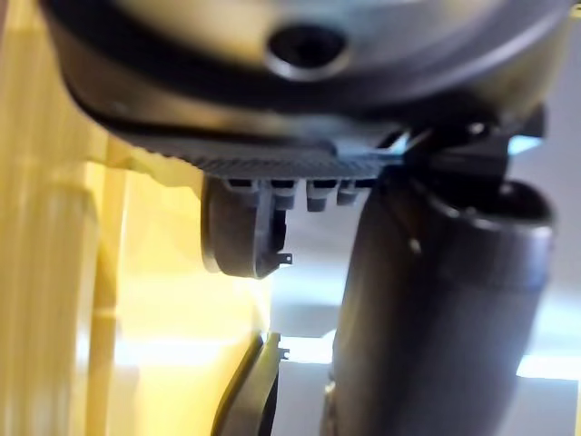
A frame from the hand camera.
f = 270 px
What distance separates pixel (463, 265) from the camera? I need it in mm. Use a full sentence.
The camera sees pixel (463, 265) at a depth of 40 millimetres.

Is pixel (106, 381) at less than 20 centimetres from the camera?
yes

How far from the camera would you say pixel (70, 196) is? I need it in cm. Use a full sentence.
The estimated depth of pixel (70, 196) from the camera is 10.5 centimetres.

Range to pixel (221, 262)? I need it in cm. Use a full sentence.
The range from the camera to pixel (221, 262) is 20.5 centimetres.

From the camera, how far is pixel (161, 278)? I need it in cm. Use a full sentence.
Relative to the camera, pixel (161, 278) sits at a depth of 16.0 centimetres.

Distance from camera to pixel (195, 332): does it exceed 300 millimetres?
no

